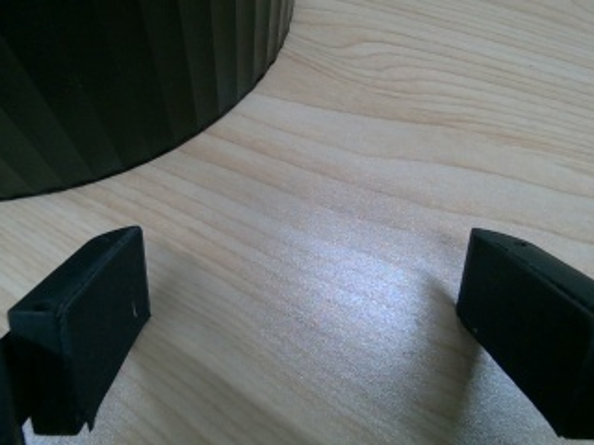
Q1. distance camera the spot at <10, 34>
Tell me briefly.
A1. Depth: 69mm.

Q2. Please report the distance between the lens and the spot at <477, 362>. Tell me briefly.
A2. Looks like 99mm.

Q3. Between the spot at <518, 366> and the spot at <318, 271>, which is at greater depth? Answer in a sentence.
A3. The spot at <318, 271> is further.

